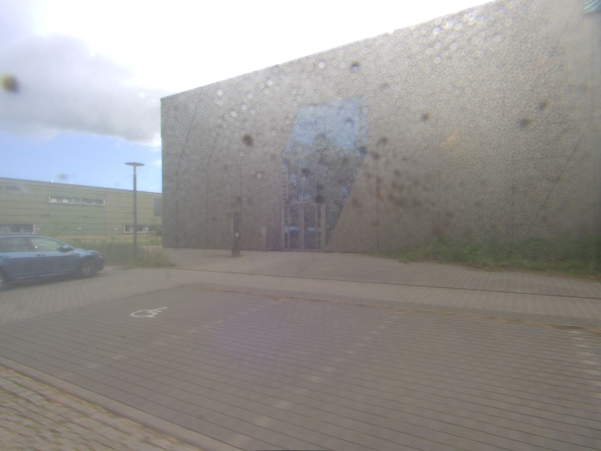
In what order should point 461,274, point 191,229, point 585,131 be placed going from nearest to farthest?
point 461,274, point 585,131, point 191,229

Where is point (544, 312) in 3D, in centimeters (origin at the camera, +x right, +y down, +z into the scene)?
(425, 146, 655)

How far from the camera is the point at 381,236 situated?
17.4 meters

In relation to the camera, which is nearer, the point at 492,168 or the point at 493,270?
the point at 493,270

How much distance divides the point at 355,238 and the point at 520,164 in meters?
7.33

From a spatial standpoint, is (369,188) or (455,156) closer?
(455,156)

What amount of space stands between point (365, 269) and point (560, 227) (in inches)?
306

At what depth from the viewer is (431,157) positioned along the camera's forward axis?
16.3 metres

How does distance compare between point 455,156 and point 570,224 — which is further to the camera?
point 455,156

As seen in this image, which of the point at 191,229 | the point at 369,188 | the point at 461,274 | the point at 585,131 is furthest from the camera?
the point at 191,229

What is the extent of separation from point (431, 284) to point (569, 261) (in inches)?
195

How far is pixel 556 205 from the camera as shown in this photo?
14.1 meters

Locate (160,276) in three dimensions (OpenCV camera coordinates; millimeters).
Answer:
(-4457, 1566, 11532)

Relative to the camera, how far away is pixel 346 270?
1231cm

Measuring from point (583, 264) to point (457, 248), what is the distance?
11.6ft

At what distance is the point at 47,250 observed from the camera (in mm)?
10738

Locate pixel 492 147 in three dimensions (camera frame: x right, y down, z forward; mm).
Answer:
(7712, -3001, 15154)

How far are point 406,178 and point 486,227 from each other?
3865mm

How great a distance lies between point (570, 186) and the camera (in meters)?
13.8

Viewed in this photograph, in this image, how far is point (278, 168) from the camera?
20358mm

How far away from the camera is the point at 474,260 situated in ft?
41.4

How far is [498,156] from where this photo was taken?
49.2ft

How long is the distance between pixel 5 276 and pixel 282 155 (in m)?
13.6
